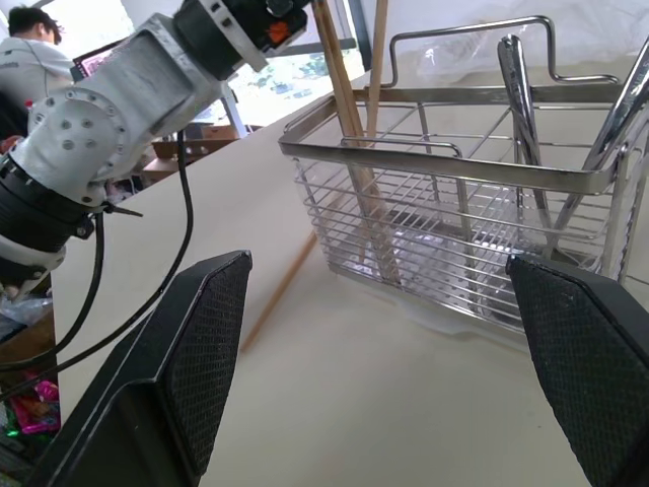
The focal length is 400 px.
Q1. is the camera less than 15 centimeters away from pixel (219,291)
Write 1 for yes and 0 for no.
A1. 1

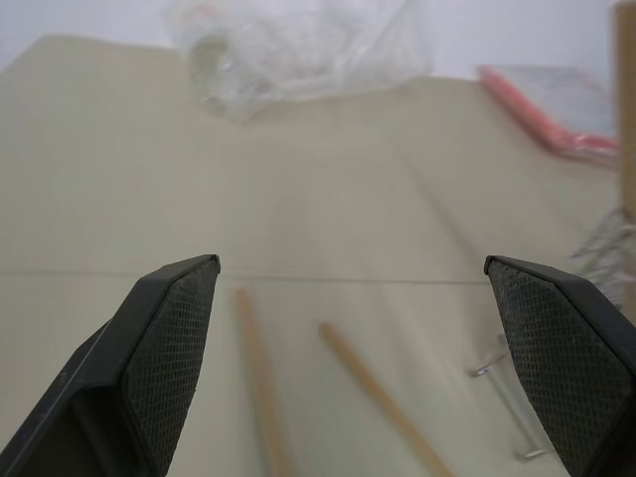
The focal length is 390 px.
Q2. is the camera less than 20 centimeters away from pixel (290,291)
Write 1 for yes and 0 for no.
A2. 0

